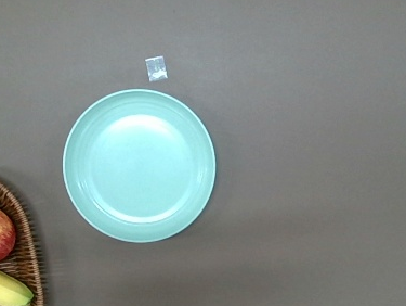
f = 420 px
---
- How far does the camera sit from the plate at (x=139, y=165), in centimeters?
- 55.6 cm.
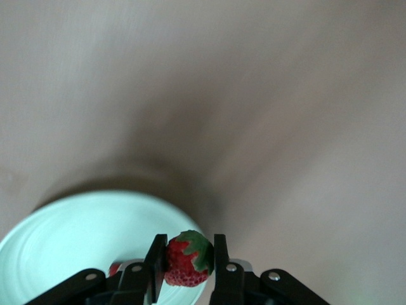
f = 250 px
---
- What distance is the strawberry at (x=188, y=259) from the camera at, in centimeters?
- 13.7 cm.
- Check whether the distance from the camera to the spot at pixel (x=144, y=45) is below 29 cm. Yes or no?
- Yes.
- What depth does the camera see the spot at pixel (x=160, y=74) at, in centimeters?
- 20.8 cm.
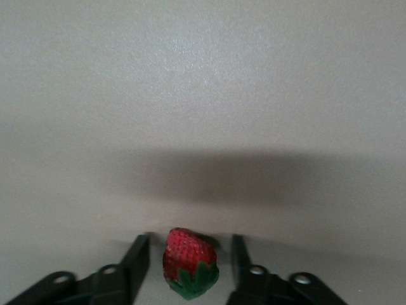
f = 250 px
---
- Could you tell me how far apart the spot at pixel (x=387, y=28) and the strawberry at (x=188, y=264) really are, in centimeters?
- 16.5 cm.
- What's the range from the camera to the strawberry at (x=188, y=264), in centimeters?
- 13.4 cm.
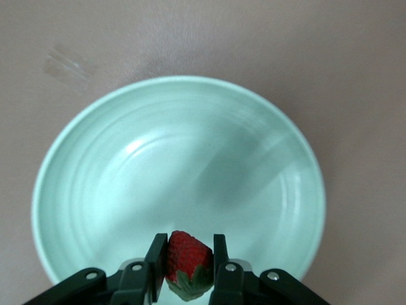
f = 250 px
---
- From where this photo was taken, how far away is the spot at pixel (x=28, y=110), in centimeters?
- 16.7 cm.
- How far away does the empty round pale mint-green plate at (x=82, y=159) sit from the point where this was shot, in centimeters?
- 16.6 cm.
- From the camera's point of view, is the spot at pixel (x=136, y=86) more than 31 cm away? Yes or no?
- No.
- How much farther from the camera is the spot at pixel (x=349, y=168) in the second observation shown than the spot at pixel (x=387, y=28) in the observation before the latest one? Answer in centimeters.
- 16.5 cm.
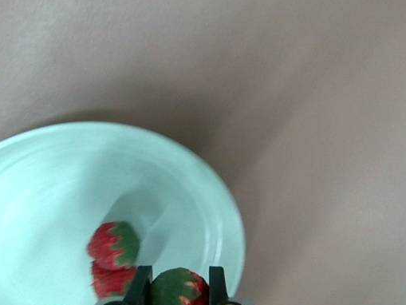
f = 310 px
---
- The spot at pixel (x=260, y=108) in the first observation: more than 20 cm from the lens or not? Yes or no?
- Yes.
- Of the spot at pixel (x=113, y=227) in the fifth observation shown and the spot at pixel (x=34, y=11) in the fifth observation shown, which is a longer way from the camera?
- The spot at pixel (x=113, y=227) in the fifth observation shown.
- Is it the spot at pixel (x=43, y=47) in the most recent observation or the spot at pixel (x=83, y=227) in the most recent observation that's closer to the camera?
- The spot at pixel (x=43, y=47) in the most recent observation.
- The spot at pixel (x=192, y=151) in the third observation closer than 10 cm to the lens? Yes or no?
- No.
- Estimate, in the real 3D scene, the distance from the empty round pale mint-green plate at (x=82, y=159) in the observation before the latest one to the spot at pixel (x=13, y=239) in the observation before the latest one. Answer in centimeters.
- 9.1 cm.
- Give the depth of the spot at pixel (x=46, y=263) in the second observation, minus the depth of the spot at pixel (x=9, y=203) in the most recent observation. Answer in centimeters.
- 5.5 cm.
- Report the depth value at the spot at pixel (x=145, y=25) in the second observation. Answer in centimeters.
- 19.3 cm.
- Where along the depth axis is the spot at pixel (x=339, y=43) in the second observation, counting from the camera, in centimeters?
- 23.5 cm.
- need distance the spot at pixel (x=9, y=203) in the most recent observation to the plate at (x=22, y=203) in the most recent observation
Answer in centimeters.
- 0.7 cm.
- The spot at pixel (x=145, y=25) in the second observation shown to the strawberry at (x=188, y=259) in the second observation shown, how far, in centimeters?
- 17.4 cm.
